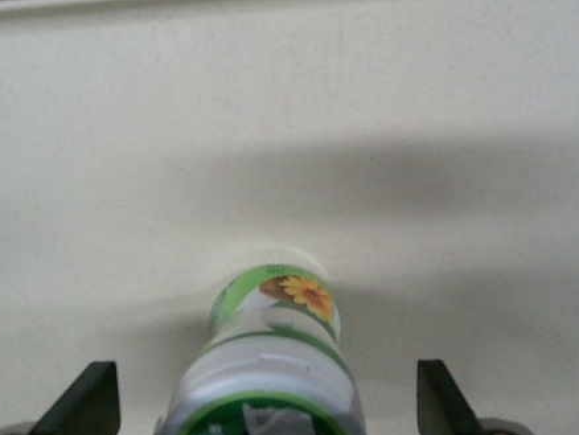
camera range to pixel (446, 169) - 19 cm
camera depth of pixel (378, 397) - 22 cm
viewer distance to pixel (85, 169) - 20 cm
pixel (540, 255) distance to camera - 20 cm
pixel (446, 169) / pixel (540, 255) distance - 5 cm
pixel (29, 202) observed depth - 20 cm
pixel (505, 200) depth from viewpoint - 20 cm
